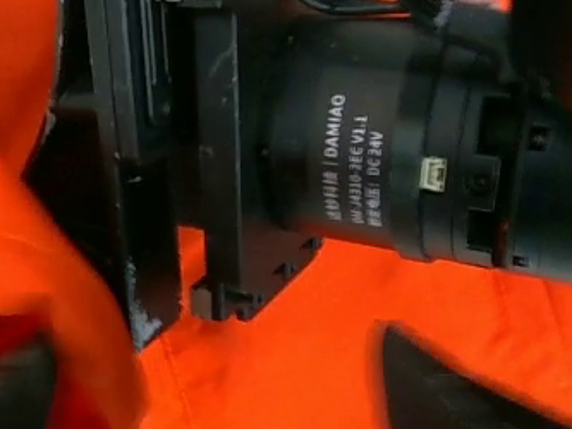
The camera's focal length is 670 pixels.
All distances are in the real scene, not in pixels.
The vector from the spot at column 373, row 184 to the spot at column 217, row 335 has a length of 0.133 metres.
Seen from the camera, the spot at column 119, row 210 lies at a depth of 0.147 metres.
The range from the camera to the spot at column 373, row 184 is 0.145 metres.
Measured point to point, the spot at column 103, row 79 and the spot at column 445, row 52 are 0.070 metres apart.
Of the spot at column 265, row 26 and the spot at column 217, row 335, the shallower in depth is the spot at column 265, row 26.
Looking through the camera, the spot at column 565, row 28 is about 0.110 metres away.
